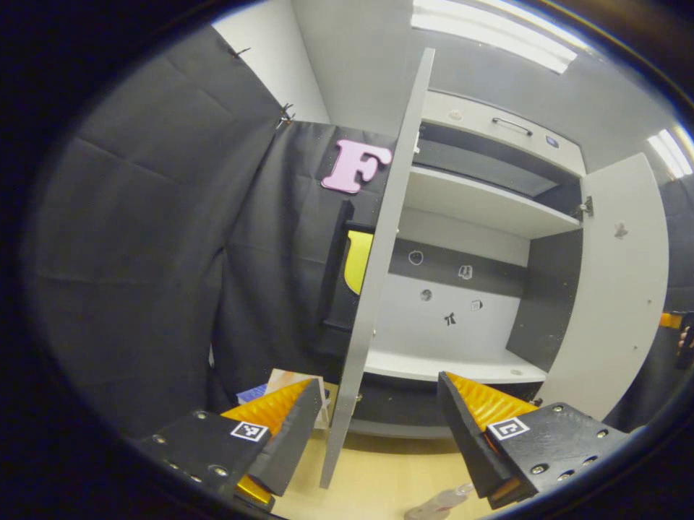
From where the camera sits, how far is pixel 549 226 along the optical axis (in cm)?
45.5

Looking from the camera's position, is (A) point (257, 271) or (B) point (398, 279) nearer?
(B) point (398, 279)

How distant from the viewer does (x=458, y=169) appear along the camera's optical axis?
2.043 ft

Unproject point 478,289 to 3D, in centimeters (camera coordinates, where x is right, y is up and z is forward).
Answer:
(42.4, -10.7, 65.5)

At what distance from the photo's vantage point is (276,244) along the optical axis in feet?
3.573

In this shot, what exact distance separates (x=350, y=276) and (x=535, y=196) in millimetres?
892

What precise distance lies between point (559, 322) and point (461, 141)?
600mm

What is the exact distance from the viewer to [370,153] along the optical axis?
1199 mm

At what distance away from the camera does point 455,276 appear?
2.197ft

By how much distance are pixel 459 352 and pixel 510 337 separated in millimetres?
202

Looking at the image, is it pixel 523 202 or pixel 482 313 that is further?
pixel 482 313

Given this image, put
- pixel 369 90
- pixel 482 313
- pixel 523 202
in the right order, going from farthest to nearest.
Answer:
1. pixel 369 90
2. pixel 482 313
3. pixel 523 202

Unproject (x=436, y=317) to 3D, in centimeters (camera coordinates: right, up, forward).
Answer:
(27.9, -20.7, 66.9)

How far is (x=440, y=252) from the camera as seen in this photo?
0.682 metres

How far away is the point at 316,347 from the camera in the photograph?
104.4 centimetres

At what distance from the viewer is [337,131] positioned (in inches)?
47.73

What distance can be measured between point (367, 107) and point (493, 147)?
258.2cm

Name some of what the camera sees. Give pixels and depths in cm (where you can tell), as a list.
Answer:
- white cabinet (480, 202): 49.1 cm
- clear bottle (440, 500)
